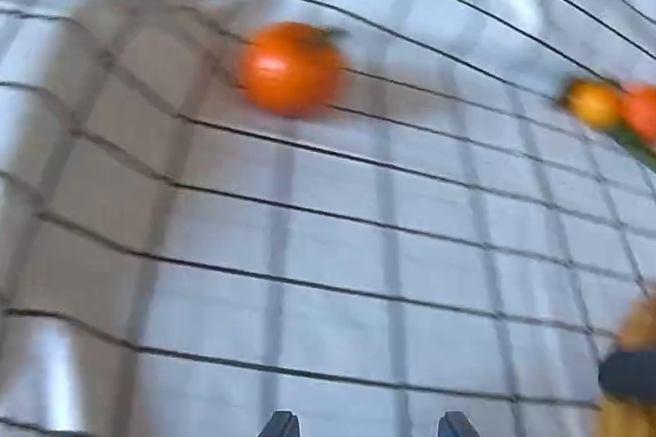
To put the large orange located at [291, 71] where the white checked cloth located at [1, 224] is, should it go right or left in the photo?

Left

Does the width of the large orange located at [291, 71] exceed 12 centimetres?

Nope

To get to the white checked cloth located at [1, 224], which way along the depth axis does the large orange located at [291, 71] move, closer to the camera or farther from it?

Closer

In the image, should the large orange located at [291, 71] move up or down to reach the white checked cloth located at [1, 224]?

Down

